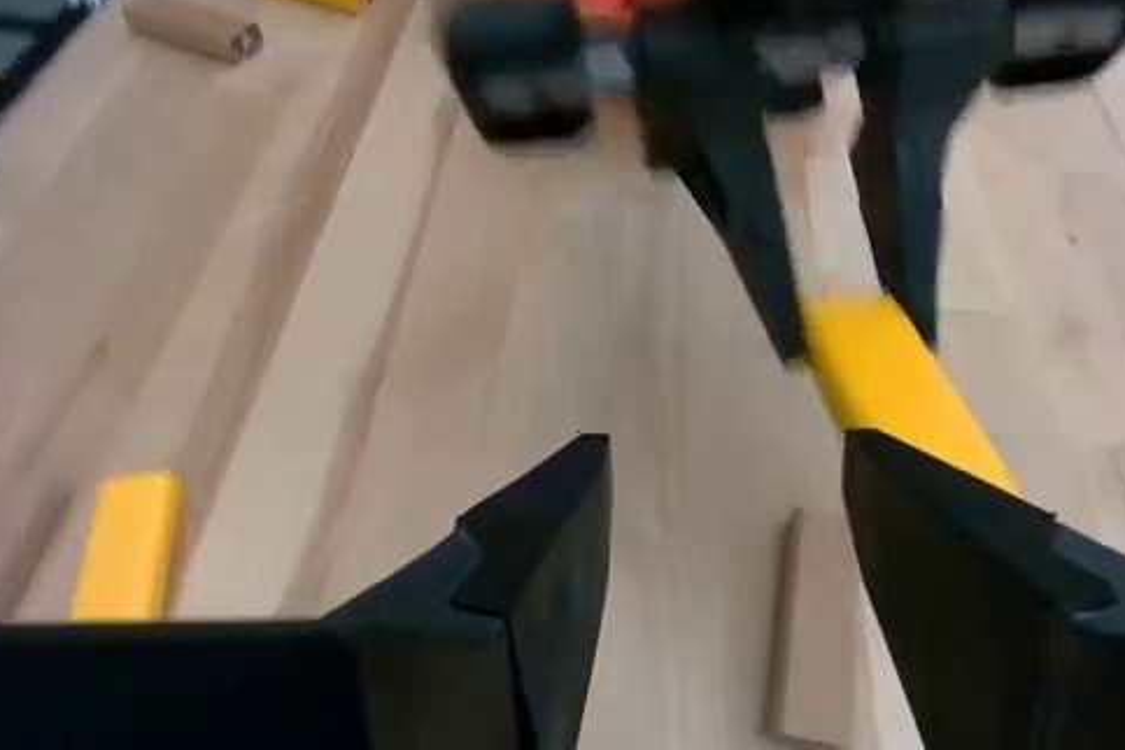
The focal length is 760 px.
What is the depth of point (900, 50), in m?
0.174
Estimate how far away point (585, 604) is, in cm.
8.9
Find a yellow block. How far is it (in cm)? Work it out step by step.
Position in the image: (133, 527)
Edges: (88, 540), (173, 554)
Apparent size = sqrt((173 - 88)^2 + (554 - 540)^2) = 86 px
Physical size ≈ 2.7 cm
Distance = focal length * physical size / apparent size = 760 * 2.7 / 86 = 23.9 cm
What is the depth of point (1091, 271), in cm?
36.1
